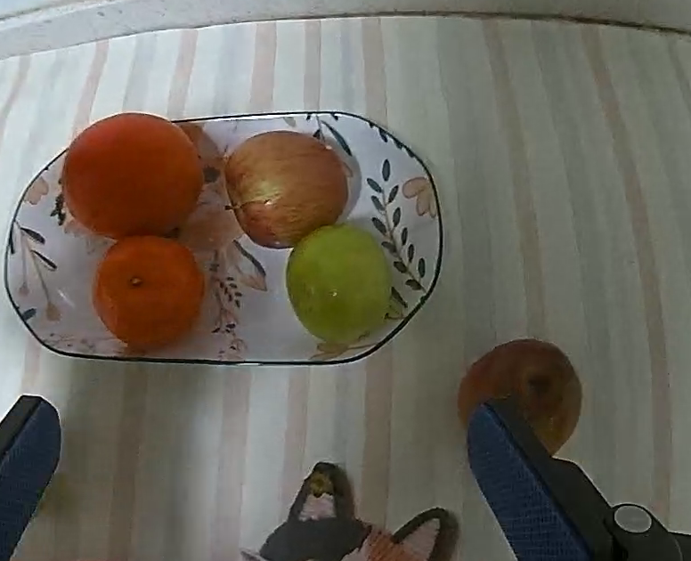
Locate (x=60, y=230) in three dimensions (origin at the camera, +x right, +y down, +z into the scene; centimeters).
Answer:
(-19.2, -3.3, 33.7)

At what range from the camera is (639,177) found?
0.35m

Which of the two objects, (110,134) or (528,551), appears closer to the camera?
(528,551)

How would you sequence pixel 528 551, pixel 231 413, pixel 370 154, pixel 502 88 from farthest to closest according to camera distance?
pixel 502 88
pixel 370 154
pixel 231 413
pixel 528 551

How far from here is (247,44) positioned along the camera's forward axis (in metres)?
0.39

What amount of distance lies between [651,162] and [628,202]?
0.04 metres

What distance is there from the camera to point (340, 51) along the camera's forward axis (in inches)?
15.21

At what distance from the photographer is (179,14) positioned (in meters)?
0.39

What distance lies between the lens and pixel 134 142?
280 millimetres

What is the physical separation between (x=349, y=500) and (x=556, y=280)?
7.05 inches

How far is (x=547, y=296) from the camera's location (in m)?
0.32

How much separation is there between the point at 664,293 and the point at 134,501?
356 mm

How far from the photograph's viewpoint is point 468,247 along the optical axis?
1.099ft

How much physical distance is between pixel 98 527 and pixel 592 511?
302mm

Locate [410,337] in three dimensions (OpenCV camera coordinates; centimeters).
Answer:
(3.8, 3.3, 32.0)

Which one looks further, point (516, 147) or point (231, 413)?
point (516, 147)

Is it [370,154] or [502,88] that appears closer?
[370,154]

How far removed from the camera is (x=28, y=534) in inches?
11.15

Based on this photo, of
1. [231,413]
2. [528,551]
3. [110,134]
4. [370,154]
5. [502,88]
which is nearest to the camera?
[528,551]

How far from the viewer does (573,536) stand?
2.92 inches

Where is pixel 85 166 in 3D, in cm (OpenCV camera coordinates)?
(-14.2, -6.3, 27.6)

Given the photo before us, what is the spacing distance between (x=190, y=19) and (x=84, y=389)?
29.3 centimetres

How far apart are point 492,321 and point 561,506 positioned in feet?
0.81
